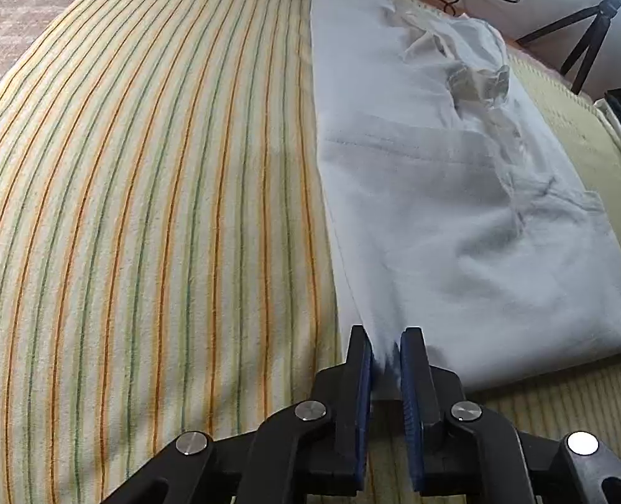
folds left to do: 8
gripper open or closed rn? Slightly open
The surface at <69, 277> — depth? 113 mm
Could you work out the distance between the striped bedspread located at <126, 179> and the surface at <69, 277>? 45 mm
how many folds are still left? 8 folds
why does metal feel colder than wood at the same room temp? Metal conducts heat away from your skin faster than wood does.
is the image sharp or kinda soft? It's a bit soft, with fine detail smeared in places.
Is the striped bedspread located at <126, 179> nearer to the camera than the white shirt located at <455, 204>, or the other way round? the striped bedspread
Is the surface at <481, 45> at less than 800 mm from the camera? yep
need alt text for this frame A black two-finger gripper at the edge of a white cloth item laid on striped fabric.
